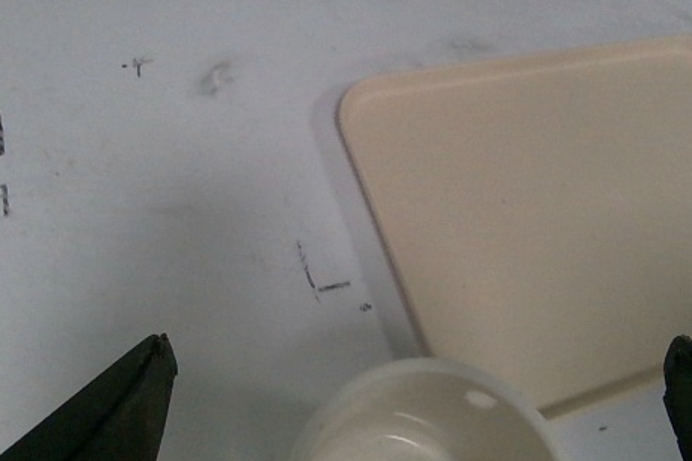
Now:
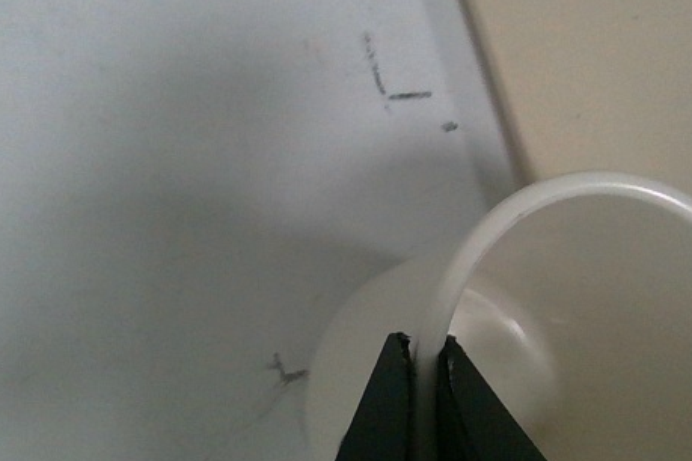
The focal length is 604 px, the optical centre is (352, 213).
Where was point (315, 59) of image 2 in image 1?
[261, 266]
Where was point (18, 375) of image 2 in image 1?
out of view
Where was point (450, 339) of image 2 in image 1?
on the gripper
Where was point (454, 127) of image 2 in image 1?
[369, 307]
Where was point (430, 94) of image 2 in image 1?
[349, 283]
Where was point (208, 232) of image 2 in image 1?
[187, 412]
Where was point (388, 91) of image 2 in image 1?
[317, 284]
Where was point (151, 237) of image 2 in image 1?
hidden
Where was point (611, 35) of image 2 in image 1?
[485, 218]
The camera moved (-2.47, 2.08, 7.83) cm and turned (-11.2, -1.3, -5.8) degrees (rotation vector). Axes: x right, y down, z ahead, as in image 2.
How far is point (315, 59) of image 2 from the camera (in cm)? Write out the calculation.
In image 1: (261, 266)
Lens distortion: small
Without the rotation = (261, 266) rotated by (11.2, 1.3, 5.8) degrees = (276, 139)
Shift in y = 139 - 59 = 80 px
Pixels from centre = 139 - 213 = -74 px
Depth = (focal length * move down - pixels from centre * move ahead) / shift = (604 * 2.08 - (-74) * 7.83) / 80 = (1256.32 - (-579.42)) / 80 = 1835.74 / 80 = 22.9 cm
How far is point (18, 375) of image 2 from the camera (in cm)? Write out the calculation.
In image 1: out of view, so can't triangulate
Depth ≈ 17.4 cm
